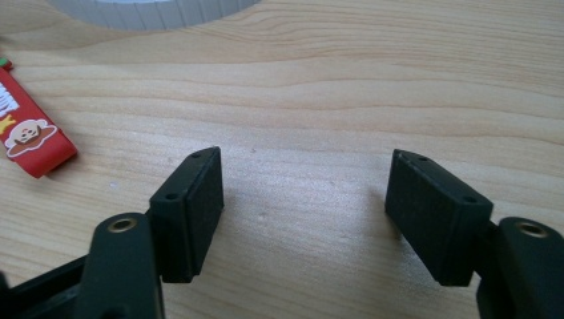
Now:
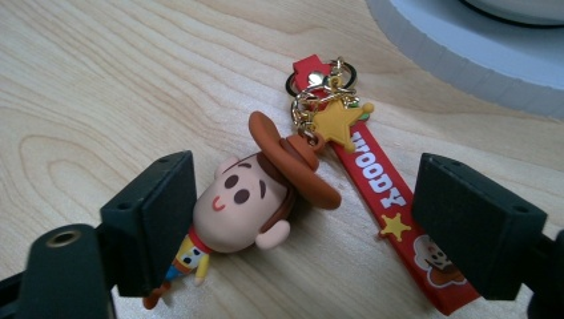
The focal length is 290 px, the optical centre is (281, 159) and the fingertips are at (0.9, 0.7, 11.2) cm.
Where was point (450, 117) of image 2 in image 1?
[89, 47]
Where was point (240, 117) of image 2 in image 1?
out of view
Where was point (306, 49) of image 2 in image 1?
out of view
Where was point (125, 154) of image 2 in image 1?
out of view
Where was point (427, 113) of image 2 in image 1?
[71, 49]
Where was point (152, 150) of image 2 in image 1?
out of view
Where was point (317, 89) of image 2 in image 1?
out of view
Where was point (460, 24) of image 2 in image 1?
out of view
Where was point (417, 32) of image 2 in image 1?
out of view
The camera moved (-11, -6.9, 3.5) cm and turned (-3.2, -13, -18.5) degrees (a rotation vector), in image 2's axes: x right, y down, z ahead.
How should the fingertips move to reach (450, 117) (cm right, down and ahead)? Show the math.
Same point in image 1: (89, 47)
Lens distortion: small
With the camera's turn undone = (89, 47) rotated by (3.2, 13, 18.5) degrees = (210, -1)
Disparity in x = 210 - 450 = -240 px
Pixels from centre = 210 - 281 = -71 px
Depth = (focal length * move right - pixels from centre * move ahead) / disparity = (290 * (-11) - (-71) * 3.5) / (-240) = (-3190 - (-248.5)) / (-240) = -2941.5 / (-240) = 12.3 cm
Right of the camera = (x - centre x) * depth / focal length = (450 - 281) * 12.3 / 290 = 7.2 cm
Down from the camera = (y - centre y) * depth / focal length = (117 - 159) * 12.3 / 290 = -1.8 cm
Offset = (right, down, depth) - fingertips = (7.2, -1.8, 12.3) - (0.9, 0.7, 11.2) = (6.3, -2.5, 1.1) cm
Between the fingers? no
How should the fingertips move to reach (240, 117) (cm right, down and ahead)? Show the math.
Same point in image 1: out of view, so can't triangulate
Estimated depth ≈ 12.7 cm
Right of the camera = (x - centre x) * depth / focal length = (240 - 281) * 12.7 / 290 = -1.8 cm
Down from the camera = (y - centre y) * depth / focal length = (117 - 159) * 12.7 / 290 = -1.8 cm
Offset = (right, down, depth) - fingertips = (-1.8, -1.8, 12.7) - (0.9, 0.7, 11.2) = (-2.7, -2.5, 1.5) cm
Between the fingers? no
